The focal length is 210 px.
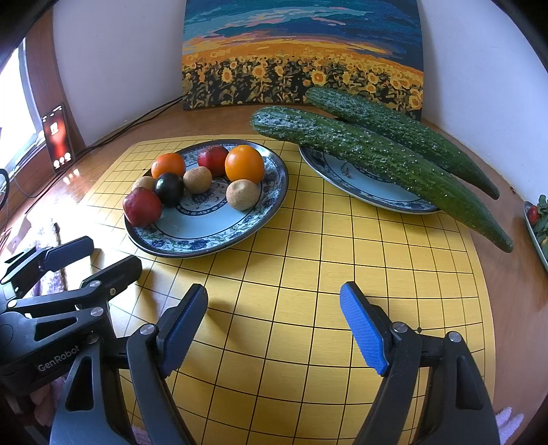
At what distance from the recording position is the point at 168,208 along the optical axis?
0.544ft

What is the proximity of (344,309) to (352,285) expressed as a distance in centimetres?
1.5

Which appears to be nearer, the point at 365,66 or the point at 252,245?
the point at 252,245

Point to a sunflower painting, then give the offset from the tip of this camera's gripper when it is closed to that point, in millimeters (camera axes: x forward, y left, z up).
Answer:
[301, 55], offset (153, -49, 351)

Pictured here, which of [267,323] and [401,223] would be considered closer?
[267,323]

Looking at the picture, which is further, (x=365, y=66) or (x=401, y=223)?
(x=365, y=66)

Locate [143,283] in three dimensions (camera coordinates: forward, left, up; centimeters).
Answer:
(12.7, 9.4, -3.8)

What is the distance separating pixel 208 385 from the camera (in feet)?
0.287

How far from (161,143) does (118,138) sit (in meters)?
0.193

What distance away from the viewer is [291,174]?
194mm

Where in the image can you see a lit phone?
[57, 137]

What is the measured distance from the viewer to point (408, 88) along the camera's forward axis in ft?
0.908

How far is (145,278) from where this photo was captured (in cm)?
13.0

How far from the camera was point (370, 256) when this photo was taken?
137 mm

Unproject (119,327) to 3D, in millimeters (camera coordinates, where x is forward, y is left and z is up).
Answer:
(105, 106, -67)

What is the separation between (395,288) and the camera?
0.120m

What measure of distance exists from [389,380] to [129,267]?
150 mm

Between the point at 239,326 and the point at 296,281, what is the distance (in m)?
0.044

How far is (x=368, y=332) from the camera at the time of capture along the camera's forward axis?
0.237 ft
